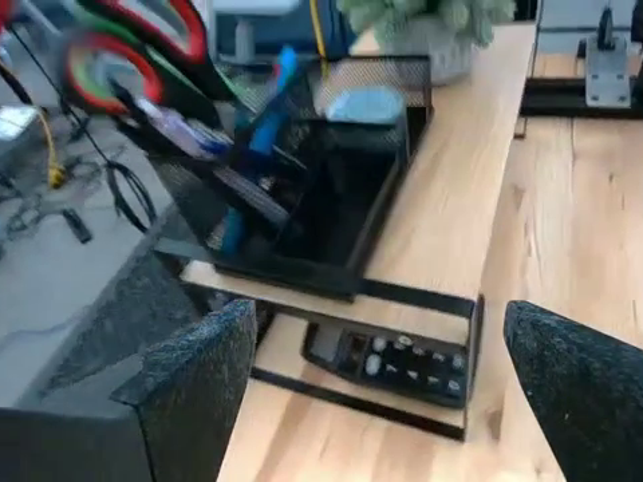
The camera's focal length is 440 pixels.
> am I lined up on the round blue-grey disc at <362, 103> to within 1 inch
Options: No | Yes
No
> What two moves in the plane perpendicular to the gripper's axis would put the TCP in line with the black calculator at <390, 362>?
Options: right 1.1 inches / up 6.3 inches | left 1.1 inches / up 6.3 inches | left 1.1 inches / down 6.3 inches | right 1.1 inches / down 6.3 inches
right 1.1 inches / down 6.3 inches
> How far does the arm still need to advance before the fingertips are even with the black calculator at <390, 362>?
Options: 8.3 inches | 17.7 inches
8.3 inches
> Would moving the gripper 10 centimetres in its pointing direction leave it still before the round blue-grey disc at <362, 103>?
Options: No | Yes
Yes
